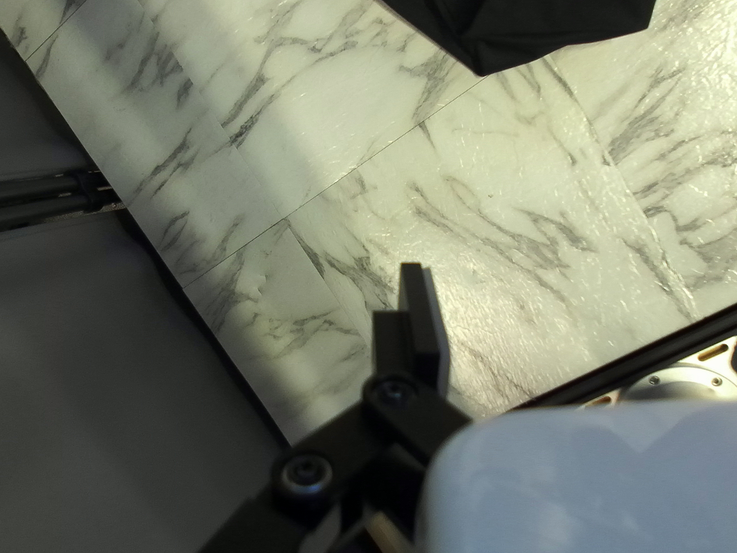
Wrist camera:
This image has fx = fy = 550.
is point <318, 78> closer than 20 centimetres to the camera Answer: no
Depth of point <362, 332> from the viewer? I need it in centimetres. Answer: 62.0
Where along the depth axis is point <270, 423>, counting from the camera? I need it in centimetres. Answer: 67.6
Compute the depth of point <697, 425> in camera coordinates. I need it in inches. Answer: 3.0
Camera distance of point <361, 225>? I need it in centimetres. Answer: 59.1
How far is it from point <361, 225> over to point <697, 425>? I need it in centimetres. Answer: 52.4
